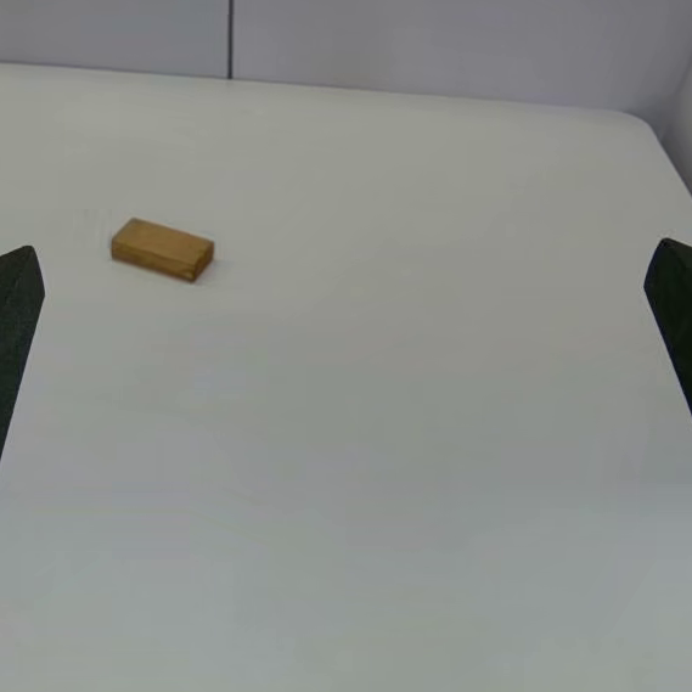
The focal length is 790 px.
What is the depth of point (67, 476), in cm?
36.1
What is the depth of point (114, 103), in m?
0.649
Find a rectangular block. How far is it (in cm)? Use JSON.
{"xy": [161, 249], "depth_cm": 47.4}
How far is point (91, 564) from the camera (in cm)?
32.7
